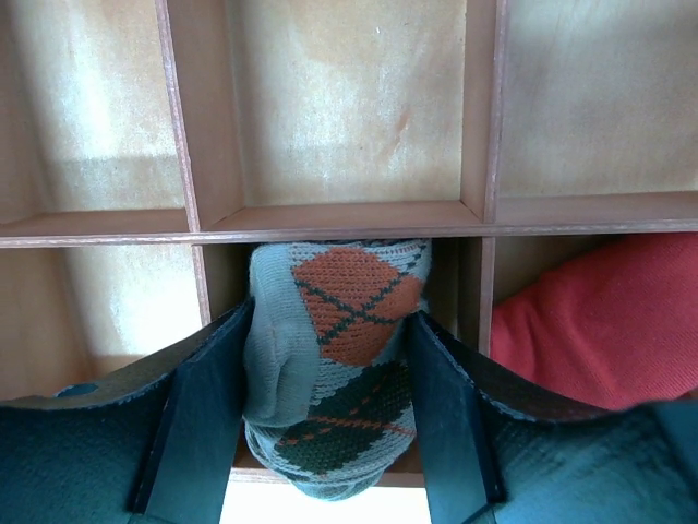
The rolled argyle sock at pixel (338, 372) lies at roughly 0.122 m from the camera.
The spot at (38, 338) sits 0.170 m from the camera.
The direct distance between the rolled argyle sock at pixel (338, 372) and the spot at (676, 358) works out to 0.097 m.
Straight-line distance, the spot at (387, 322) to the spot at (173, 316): 0.109 m.
